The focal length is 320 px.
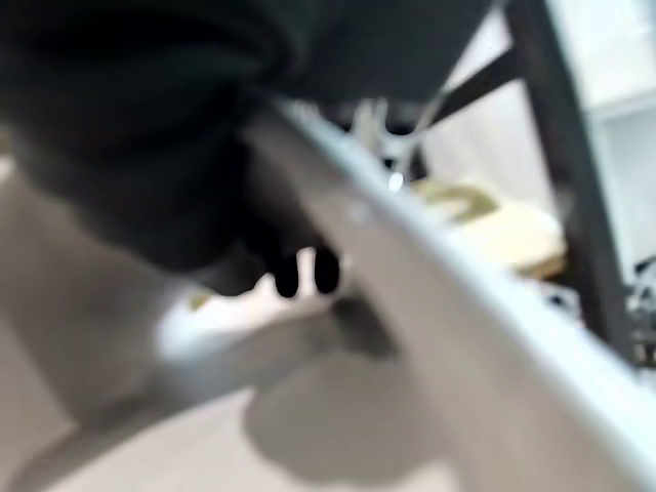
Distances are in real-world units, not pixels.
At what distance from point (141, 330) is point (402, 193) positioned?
0.398 ft

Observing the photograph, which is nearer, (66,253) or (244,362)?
(244,362)

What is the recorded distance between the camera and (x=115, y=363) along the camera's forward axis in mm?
127

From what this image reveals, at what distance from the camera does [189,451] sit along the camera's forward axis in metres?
0.077

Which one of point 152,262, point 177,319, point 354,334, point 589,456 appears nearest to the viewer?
point 589,456

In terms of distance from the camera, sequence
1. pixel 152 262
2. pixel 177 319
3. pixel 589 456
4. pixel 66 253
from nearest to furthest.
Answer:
pixel 589 456, pixel 152 262, pixel 66 253, pixel 177 319

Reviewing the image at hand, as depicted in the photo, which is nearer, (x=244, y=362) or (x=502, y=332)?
(x=502, y=332)

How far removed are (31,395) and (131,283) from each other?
1.98 inches

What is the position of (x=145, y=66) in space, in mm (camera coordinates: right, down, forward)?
(-20, -23, 39)

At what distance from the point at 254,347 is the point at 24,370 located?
0.284 ft

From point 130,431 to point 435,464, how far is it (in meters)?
0.076

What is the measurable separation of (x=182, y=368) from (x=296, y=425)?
4.5 cm

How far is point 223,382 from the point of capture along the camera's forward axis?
0.300ft

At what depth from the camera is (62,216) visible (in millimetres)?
115

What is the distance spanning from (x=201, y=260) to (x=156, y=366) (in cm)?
8.2

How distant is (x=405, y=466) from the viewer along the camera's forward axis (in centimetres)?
5.7

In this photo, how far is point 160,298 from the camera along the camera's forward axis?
0.440 feet

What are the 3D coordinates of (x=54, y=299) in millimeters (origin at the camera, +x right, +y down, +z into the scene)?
(-95, 14, 118)

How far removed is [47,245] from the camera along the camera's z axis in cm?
11.6

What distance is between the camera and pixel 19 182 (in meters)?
0.111

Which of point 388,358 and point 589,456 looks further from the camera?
point 388,358

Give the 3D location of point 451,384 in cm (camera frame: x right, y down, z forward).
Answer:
(1.9, 1.7, 4.4)

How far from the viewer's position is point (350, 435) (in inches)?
2.60
